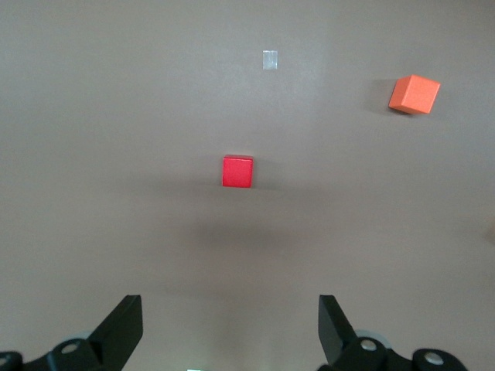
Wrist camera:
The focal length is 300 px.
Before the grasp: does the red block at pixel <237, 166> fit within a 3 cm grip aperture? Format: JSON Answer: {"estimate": false}
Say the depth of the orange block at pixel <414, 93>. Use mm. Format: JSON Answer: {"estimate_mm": 470}
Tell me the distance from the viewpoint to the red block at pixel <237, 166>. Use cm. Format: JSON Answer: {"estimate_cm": 49.5}
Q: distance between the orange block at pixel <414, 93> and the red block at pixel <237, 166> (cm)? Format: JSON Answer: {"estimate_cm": 30.4}
